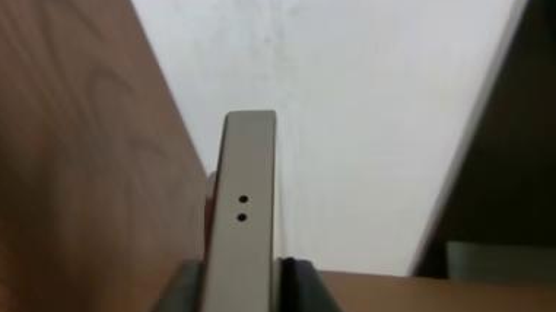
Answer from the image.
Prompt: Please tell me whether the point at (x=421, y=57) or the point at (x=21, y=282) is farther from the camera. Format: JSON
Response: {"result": "point at (x=421, y=57)"}

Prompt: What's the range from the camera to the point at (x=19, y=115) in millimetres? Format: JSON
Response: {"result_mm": 308}

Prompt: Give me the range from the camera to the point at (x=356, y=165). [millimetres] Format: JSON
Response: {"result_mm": 694}

